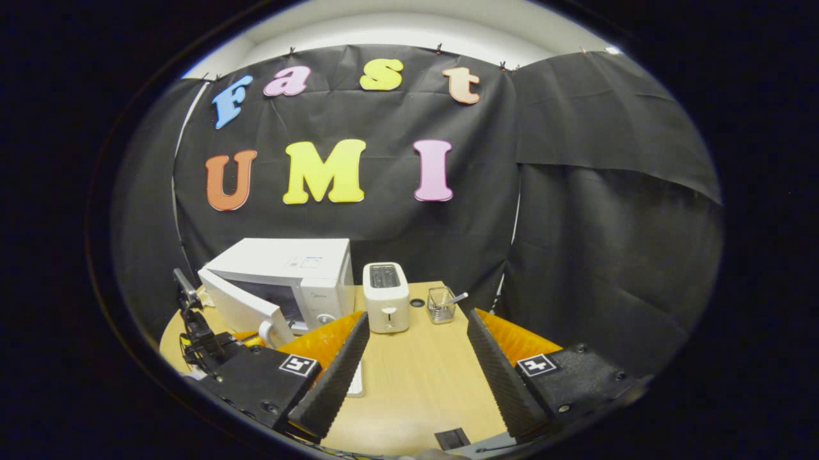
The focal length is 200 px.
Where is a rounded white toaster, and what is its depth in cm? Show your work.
Pixel: (386, 297)
Opposite edges: (364, 299), (409, 296)
Apparent size = √((409 − 364)² + (299 − 296)²) = 45 px
Actual size ≈ 11.8 cm
Depth = focal length × actual size / apparent size = 200 × 11.8 / 45 = 52.4 cm
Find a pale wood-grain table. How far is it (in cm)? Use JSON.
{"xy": [416, 383], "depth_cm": 36.1}
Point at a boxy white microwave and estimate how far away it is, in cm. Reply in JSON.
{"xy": [291, 281], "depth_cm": 39.5}
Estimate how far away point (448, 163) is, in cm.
82.1
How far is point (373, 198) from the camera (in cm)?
83.2
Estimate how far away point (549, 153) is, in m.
0.63
